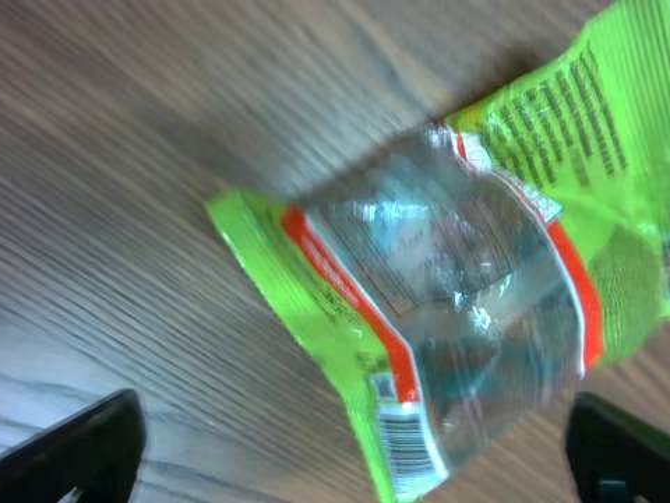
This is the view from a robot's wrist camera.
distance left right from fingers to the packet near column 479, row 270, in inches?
1.8in to the right.
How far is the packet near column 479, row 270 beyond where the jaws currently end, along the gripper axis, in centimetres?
~7.4cm.
